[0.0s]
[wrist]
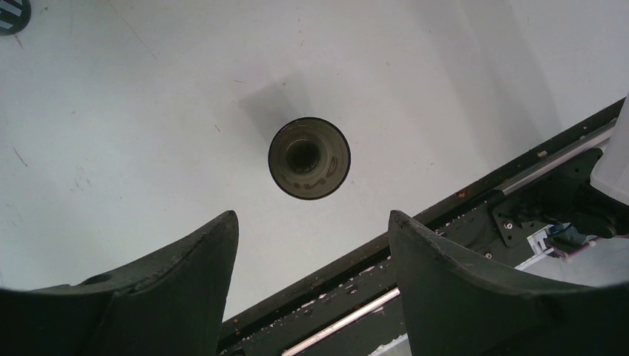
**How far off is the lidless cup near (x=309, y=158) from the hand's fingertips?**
about 11.3 in

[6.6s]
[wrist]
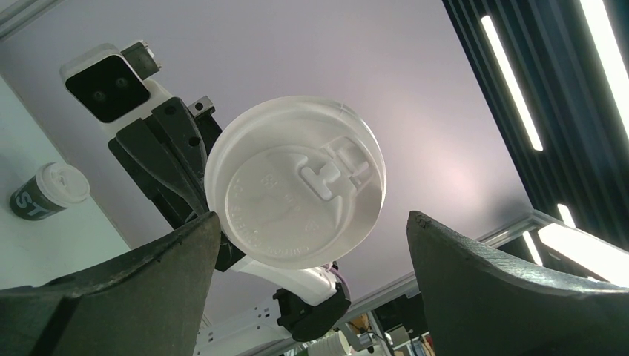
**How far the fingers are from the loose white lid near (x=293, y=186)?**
about 0.7 in

